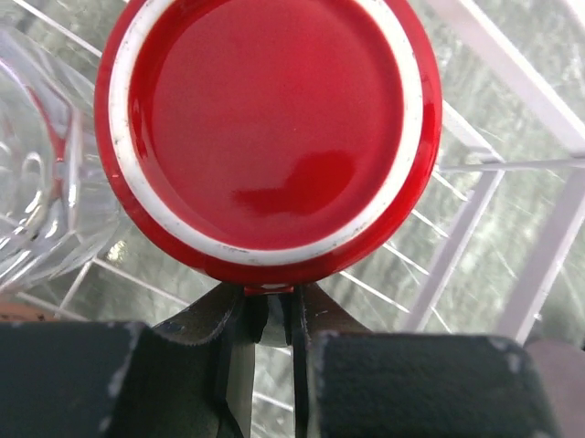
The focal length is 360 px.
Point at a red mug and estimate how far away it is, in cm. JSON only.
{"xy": [269, 128], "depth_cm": 8.6}
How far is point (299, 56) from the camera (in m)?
0.08
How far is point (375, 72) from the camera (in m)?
0.08
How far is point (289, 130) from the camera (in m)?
0.09
